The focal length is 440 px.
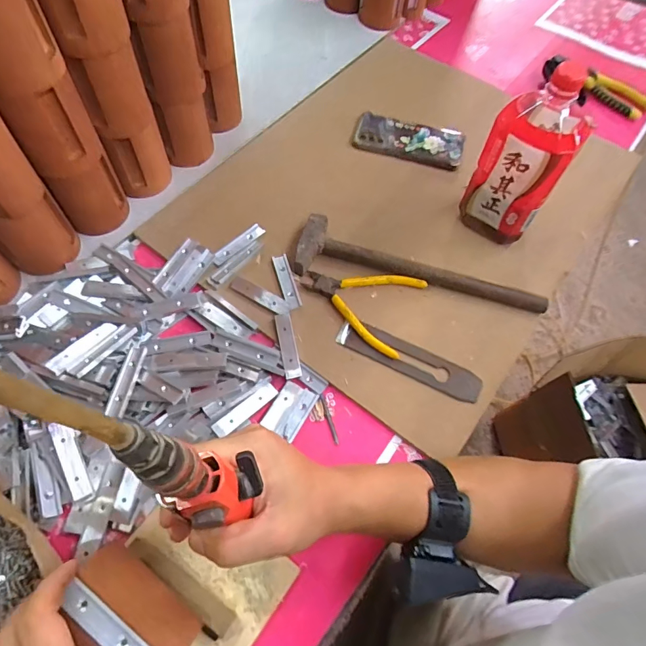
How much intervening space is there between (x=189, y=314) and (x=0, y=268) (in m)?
0.21

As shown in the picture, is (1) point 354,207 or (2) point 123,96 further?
(1) point 354,207

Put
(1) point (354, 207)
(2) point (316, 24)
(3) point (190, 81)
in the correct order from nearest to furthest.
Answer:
(3) point (190, 81) < (1) point (354, 207) < (2) point (316, 24)

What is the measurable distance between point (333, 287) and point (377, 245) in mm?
93

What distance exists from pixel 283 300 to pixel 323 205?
0.16 meters

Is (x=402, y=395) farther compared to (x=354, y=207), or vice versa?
(x=354, y=207)

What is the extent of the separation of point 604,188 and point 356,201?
0.33 meters

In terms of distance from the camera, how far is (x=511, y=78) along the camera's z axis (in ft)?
2.47

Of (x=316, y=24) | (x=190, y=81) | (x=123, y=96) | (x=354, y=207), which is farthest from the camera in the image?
(x=316, y=24)

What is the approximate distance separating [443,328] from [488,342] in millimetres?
54

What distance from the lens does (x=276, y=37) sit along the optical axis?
0.76 meters

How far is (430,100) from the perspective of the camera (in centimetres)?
73.0

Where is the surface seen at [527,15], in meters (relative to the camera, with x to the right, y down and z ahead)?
(0.390, -0.586, 0.846)

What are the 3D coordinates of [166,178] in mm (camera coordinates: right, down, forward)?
(-215, -198, 608)

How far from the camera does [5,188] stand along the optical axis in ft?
1.39

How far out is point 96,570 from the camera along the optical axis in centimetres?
32.8

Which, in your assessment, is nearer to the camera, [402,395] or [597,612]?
[597,612]

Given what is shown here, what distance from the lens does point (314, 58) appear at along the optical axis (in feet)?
2.42

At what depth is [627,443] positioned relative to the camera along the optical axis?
1007 mm

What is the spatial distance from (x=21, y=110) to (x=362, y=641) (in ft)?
2.02

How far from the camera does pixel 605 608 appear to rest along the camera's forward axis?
26.8 cm

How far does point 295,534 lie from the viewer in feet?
0.97

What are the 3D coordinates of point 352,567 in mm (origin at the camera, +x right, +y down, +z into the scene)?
(27, 230, 418)
